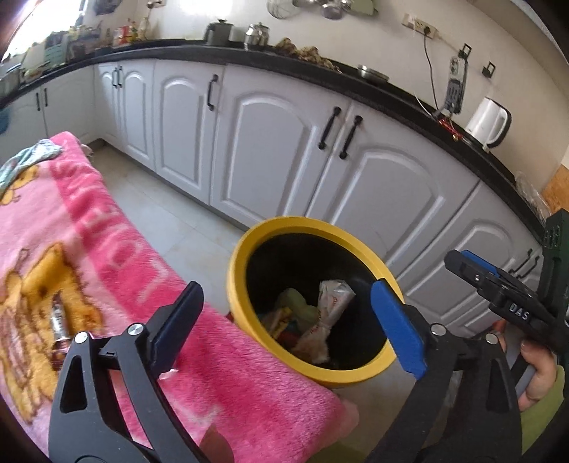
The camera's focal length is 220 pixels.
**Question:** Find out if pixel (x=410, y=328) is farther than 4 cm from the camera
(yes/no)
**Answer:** yes

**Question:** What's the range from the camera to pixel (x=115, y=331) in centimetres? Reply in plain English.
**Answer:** The photo places pixel (x=115, y=331) at a depth of 13.7 cm.

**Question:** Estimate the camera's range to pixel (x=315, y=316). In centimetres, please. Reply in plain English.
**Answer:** From the viewpoint of this photo, pixel (x=315, y=316) is 43.5 cm away.

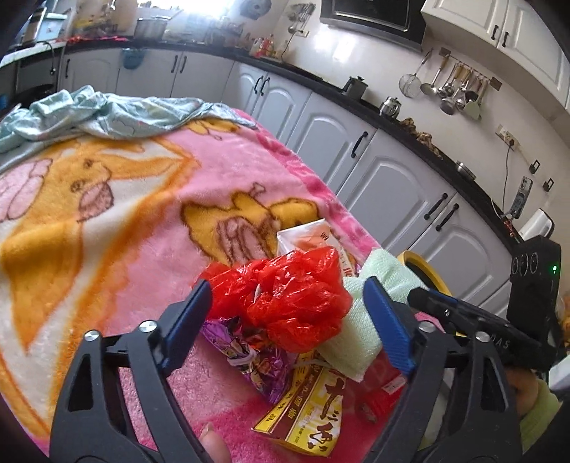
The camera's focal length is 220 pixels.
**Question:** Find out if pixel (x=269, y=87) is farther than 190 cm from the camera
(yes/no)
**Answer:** no

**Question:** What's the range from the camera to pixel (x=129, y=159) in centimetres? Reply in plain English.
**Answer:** The photo places pixel (x=129, y=159) at a depth of 25.3 cm.

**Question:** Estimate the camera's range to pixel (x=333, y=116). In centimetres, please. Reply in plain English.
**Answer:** From the viewpoint of this photo, pixel (x=333, y=116) is 89.0 cm away.

